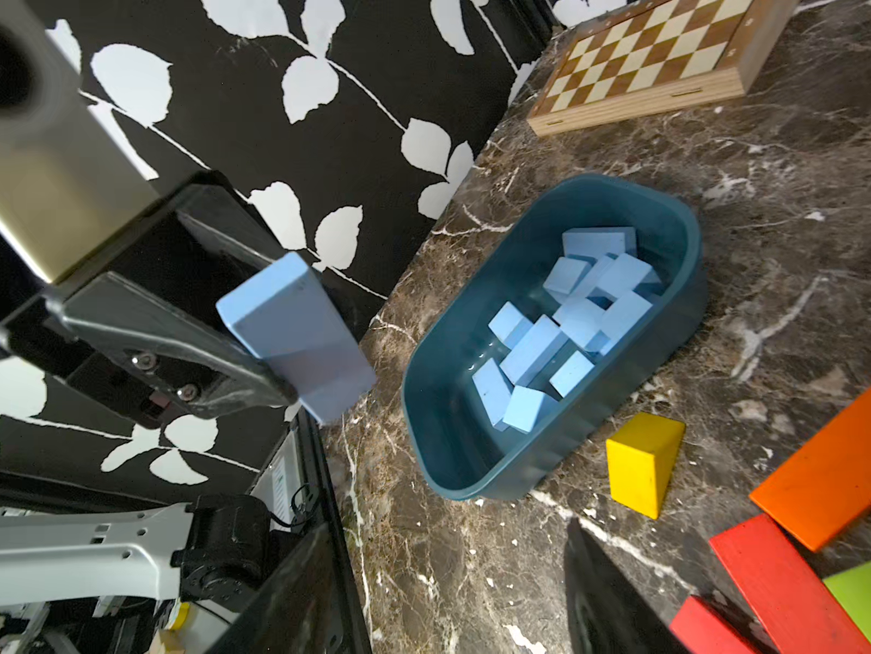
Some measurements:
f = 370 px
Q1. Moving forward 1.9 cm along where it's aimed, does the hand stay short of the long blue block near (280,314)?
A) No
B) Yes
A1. B)

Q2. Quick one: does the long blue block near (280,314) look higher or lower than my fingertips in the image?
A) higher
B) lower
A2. A)

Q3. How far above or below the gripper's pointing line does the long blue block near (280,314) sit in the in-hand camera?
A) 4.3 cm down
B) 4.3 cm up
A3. B)

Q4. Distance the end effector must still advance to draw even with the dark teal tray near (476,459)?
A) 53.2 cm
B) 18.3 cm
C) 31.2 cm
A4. B)

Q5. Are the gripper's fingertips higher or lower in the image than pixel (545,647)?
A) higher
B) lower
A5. A)

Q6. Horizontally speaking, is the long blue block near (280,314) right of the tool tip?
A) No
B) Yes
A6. A)

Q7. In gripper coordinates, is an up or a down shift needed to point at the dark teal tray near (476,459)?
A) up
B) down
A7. B)

